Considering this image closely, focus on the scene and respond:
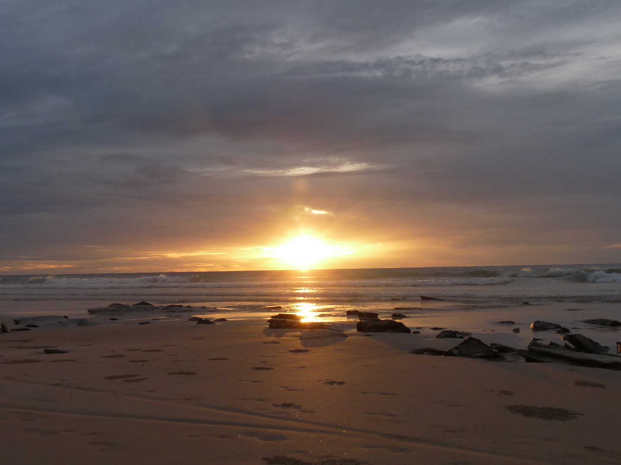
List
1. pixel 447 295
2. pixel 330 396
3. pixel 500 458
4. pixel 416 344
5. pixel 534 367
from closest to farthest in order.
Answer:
pixel 500 458 < pixel 330 396 < pixel 534 367 < pixel 416 344 < pixel 447 295

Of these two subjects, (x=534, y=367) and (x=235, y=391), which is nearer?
(x=235, y=391)

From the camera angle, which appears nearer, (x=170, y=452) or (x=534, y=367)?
(x=170, y=452)

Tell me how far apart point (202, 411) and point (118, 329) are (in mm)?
9734

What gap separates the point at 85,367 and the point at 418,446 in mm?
5601

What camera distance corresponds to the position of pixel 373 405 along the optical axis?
5090 mm

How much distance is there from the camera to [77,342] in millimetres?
10633

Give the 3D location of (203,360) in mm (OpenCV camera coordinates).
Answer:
(-1867, 2244, 7988)

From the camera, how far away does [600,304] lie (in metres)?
21.1

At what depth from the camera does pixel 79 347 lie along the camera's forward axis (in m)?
9.66

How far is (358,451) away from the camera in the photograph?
12.4 feet

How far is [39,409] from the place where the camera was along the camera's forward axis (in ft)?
16.2

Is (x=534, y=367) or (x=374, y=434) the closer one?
(x=374, y=434)

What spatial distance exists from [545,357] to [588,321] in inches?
300

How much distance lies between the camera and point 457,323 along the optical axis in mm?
14797

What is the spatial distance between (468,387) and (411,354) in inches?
103

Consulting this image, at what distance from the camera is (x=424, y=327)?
44.8ft

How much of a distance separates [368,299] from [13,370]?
71.8 feet

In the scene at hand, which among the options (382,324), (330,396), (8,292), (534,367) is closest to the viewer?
(330,396)

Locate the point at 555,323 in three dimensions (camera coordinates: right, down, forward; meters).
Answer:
(7.54, 2.81, 14.06)

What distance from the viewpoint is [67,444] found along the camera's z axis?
3.92 metres

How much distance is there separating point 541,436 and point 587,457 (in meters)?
0.47

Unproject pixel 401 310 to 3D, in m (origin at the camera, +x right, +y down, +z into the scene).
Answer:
(3.96, 3.40, 19.84)
